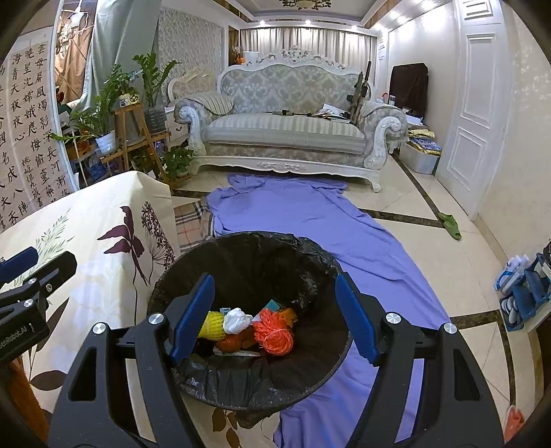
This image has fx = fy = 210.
> Give me the depth of the grey sofa at pixel column 286, row 131.
(a) 9.3 ft
(b) 4.7 ft
(b)
> What's the camera's distance to the purple sheet at pixel column 310, row 214?
(a) 4.3 ft
(b) 12.5 ft
(c) 7.4 ft
(d) 21.3 ft
(a)
> How much extra distance from the camera does the green slipper at pixel column 451, row 227 have compared with the spot at pixel column 223, row 306?
(a) 2.7 ft
(b) 1.0 ft
(c) 1.7 ft
(d) 0.6 ft
(a)
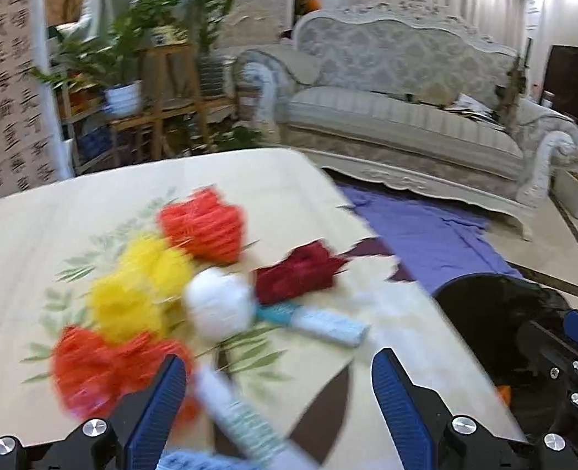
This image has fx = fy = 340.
> Give me the depth of the dark red wrapper at pixel column 298, row 271.
(a) 1.6 ft
(b) 3.4 ft
(c) 0.3 ft
(d) 0.7 ft
(d)
> What's the camera's distance to the spot at pixel column 412, row 9?
(a) 1.7 ft
(b) 3.2 ft
(c) 6.0 ft
(c)
> How much extra distance from the camera does the spot at pixel column 562, row 290 have compared with the spot at pixel column 68, row 448?
(a) 3.7 ft
(b) 6.0 ft
(a)
